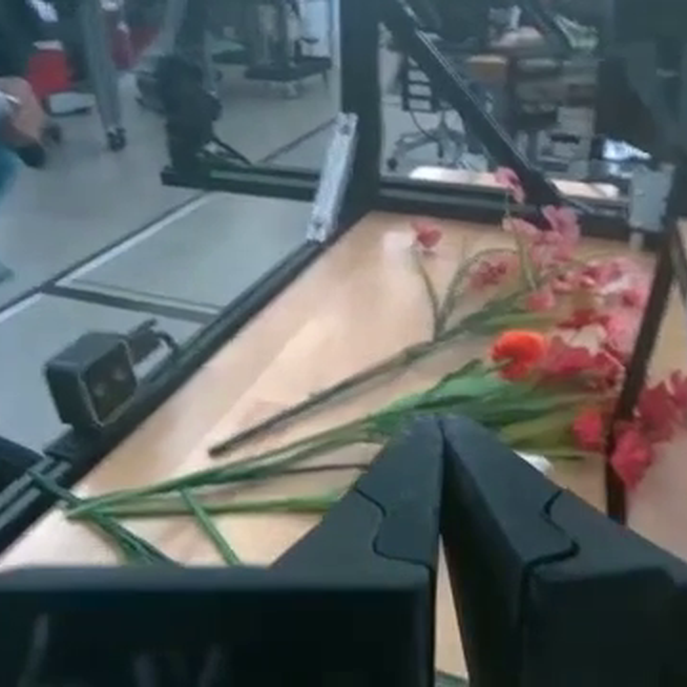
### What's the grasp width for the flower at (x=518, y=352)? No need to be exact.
Approximately 3cm

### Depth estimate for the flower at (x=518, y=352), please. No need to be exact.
Approximately 42cm

